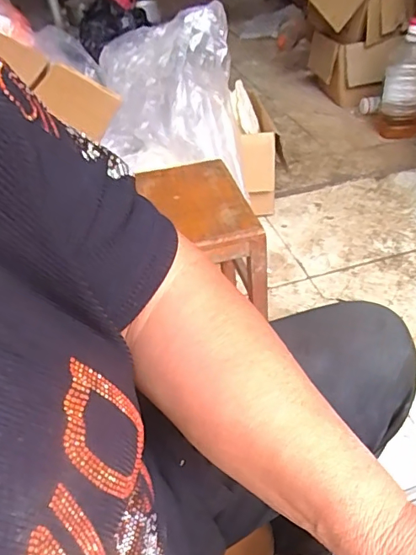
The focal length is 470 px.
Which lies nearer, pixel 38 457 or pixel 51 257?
pixel 38 457

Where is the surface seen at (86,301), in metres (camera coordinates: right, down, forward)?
(-0.055, 0.014, 0.230)

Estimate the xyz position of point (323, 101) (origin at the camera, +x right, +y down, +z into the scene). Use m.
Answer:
(0.508, -0.712, 2.177)

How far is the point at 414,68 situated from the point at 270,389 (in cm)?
178.3

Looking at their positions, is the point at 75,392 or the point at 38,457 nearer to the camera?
the point at 38,457

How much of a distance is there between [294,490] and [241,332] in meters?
0.09

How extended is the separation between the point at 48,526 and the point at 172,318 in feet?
0.42

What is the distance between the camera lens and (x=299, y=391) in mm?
250

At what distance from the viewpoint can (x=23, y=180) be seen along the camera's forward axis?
0.665 feet

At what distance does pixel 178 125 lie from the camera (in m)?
1.11

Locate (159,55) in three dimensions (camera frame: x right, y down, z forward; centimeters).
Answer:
(-8.9, -43.7, 112.5)

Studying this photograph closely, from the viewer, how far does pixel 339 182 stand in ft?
5.25

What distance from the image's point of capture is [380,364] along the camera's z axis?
0.36 m

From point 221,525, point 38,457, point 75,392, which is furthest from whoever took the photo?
point 221,525

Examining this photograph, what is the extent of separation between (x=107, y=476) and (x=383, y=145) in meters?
1.77

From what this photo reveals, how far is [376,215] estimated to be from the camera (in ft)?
4.64

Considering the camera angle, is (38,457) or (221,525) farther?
(221,525)

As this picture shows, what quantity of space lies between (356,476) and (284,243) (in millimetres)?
1135

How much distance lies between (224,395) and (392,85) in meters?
1.85

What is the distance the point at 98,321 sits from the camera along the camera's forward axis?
24.3 centimetres

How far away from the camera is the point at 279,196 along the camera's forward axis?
155.7 cm

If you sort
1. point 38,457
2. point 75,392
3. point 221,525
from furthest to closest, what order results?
point 221,525
point 75,392
point 38,457

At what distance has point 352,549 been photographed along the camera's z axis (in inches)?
7.97
